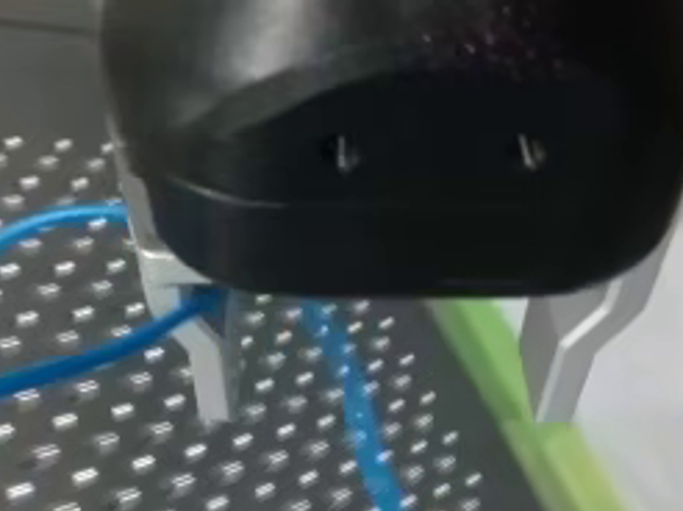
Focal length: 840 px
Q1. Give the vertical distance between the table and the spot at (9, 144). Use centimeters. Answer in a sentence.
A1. It's 0.0 centimetres up.

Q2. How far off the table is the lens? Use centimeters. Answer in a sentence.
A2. The camera is at 23.5 centimetres.

